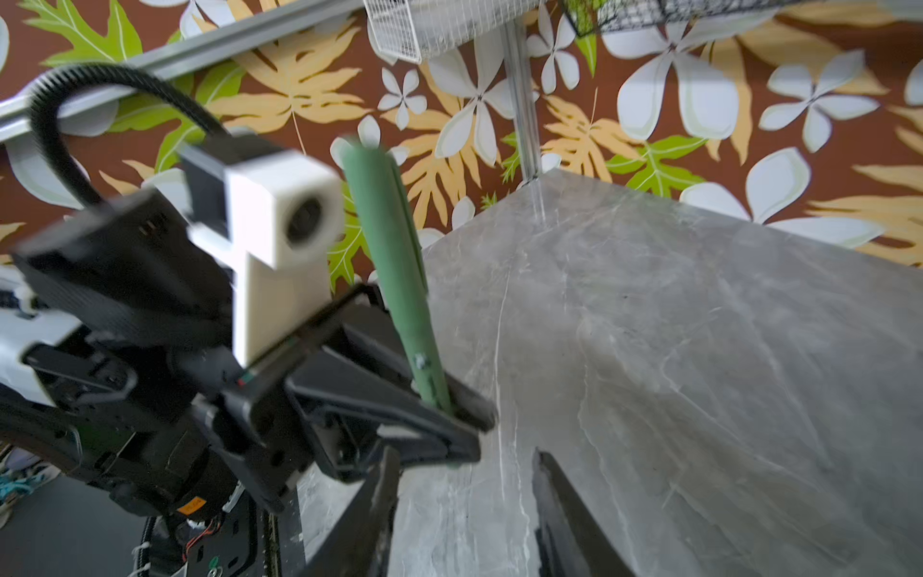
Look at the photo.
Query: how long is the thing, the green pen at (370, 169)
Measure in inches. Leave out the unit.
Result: 3.7
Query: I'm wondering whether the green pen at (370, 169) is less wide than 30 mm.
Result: yep
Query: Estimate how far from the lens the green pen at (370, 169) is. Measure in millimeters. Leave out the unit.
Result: 85
